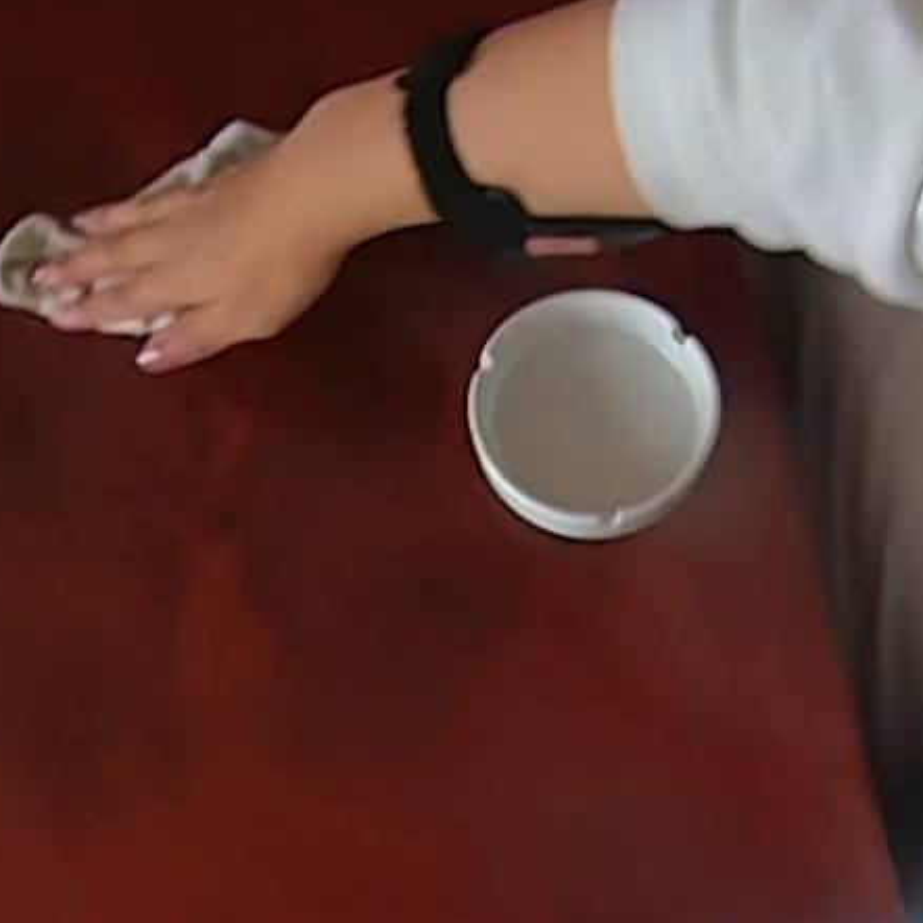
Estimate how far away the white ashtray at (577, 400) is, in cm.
50.0
